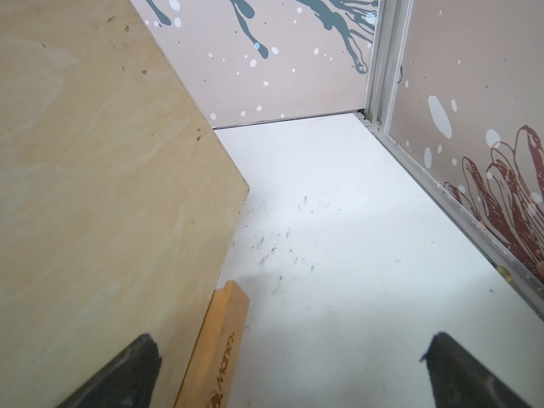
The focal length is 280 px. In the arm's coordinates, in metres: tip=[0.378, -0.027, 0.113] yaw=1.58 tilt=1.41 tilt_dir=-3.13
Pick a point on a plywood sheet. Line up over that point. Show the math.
Plywood sheet: at (76, 187)
Spot straight below the gripper: below the picture
Offset right in the picture ≈ -0.087 m
Offset up in the picture ≈ 0.042 m
Picture right, in the arm's axes = (cos(yaw), sin(yaw)) = (cos(1.58), sin(1.58)) = (-0.009, 1.000)
Picture up, in the arm's axes = (-sin(yaw), cos(yaw)) = (-1.000, -0.009)
Move = offset right · picture right + offset up · picture up = -0.087 · (-0.009, 1.000) + 0.042 · (-1.000, -0.009) = (-0.041, -0.087) m
Target = tip + move = (0.378, -0.027) + (-0.041, -0.087) = (0.337, -0.114) m
Length of the move = √((-0.041)² + (-0.087)²) = 0.096 m
Lined up already (within 0.02 m)? 0.096 ≥ 0.02, so no
